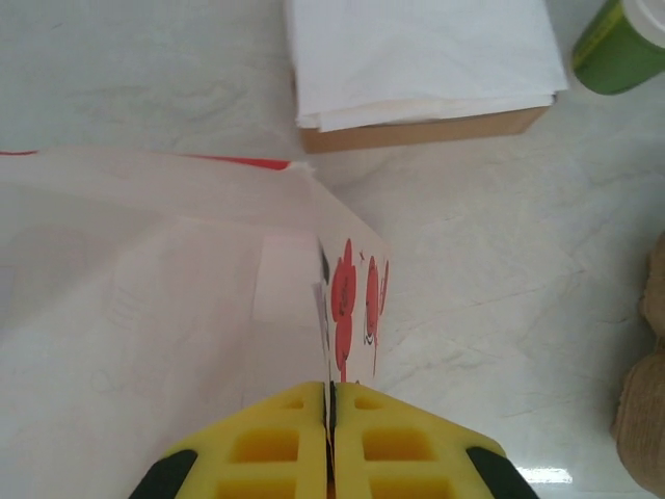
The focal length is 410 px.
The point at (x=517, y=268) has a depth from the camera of 36.3 centimeters.
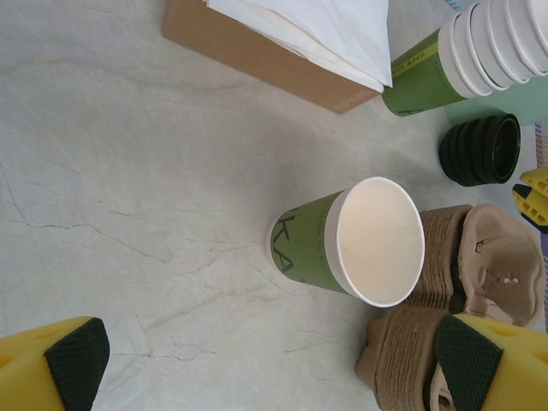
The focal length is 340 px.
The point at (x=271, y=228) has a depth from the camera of 30.7 centimeters.
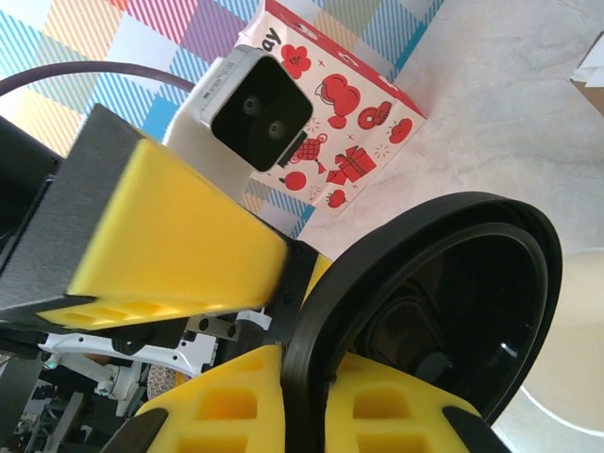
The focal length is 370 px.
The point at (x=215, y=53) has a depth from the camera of 61.1 centimeters.
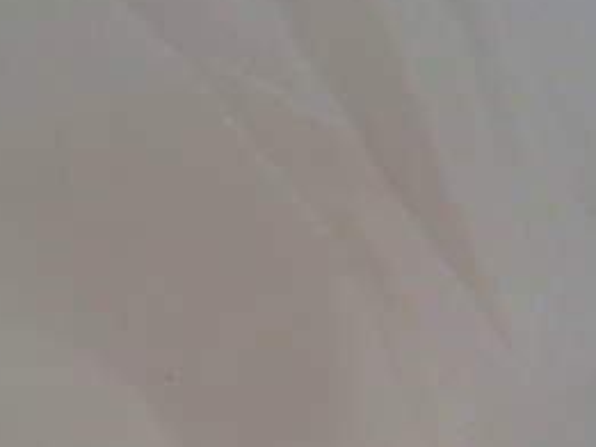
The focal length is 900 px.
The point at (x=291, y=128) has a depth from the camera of 16.9 centimeters.
